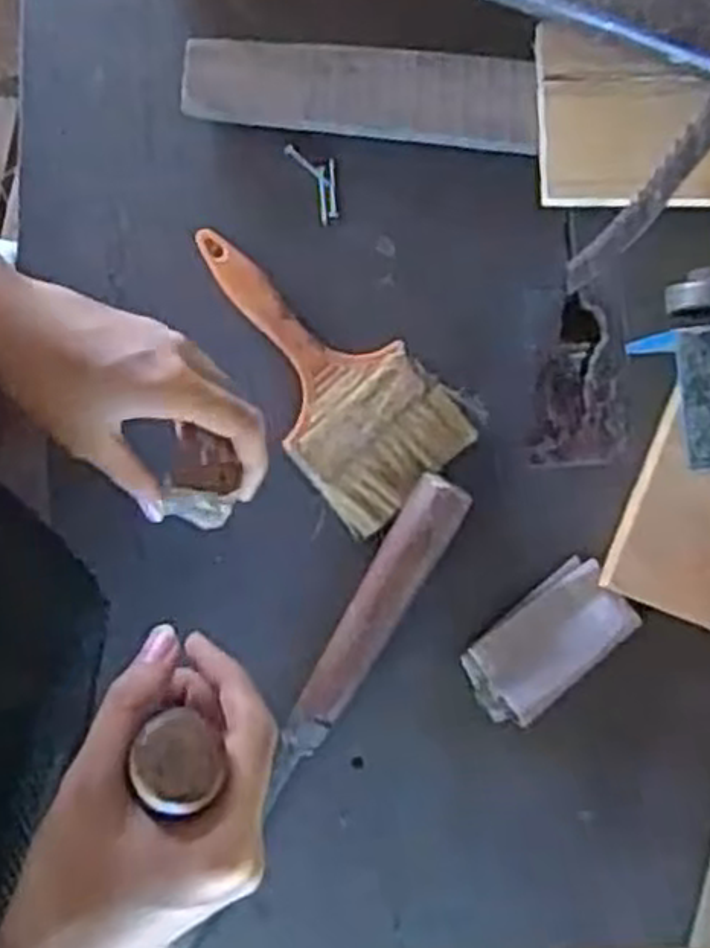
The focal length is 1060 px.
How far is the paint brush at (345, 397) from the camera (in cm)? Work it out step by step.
Edge pixels: (199, 230), (437, 474)
Physical size parallel to the image plane ≈ 19.4 cm
Apparent size = √((437 − 199)² + (474 − 230)²) = 341 px
Depth = focal length × physical size ÷ apparent size = 1060 × 19.4 ÷ 341 = 60.3 cm
